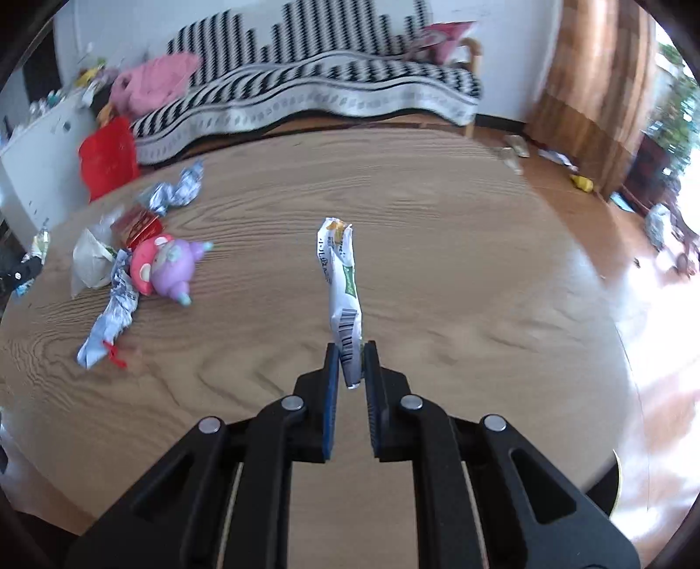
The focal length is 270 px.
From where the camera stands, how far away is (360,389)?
0.163 meters

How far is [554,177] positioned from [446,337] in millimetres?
1685

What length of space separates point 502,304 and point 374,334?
10.9 cm

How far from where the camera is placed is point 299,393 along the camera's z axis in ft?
0.286

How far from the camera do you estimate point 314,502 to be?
0.394ft

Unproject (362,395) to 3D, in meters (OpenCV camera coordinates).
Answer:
(0.007, 0.068, 0.160)

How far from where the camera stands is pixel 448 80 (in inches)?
28.72

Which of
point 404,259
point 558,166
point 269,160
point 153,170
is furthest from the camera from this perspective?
point 558,166

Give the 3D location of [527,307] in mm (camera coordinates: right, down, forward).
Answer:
(148, 16, 192)

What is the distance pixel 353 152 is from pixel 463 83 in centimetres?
82.2

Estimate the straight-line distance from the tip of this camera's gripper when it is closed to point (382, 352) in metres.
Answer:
0.053

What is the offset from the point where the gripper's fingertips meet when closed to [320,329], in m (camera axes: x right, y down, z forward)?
(-0.023, -0.007, 0.060)

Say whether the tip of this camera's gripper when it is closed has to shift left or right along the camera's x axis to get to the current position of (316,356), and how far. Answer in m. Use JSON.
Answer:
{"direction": "left", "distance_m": 0.025}

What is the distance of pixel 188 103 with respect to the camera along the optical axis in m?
0.716

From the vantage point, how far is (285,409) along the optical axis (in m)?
0.075

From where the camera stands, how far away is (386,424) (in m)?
0.073

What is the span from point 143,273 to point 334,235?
0.187m

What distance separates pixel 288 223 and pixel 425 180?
170mm

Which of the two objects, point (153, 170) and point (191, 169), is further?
point (153, 170)

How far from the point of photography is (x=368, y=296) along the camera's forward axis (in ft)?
0.672

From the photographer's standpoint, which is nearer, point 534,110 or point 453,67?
point 453,67

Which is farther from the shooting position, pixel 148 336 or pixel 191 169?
pixel 191 169

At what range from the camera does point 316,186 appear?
0.296 m

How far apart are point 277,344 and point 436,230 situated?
0.581 feet

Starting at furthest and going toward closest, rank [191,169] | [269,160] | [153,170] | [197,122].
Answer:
[153,170], [197,122], [269,160], [191,169]

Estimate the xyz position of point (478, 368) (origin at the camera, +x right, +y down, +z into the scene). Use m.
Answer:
(0.088, 0.056, 0.166)

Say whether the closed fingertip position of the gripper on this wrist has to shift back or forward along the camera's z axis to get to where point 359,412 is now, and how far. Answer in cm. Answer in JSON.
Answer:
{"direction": "forward", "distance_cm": 2.5}
